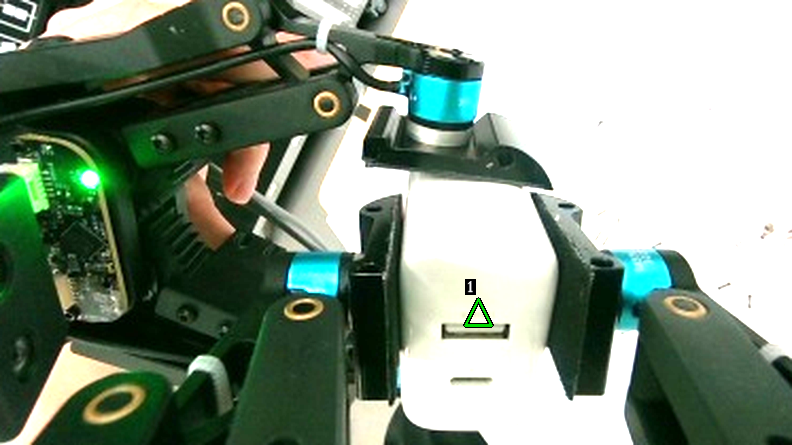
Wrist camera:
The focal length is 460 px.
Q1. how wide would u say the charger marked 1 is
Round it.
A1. 3 cm

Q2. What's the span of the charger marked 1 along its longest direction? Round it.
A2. 5 cm

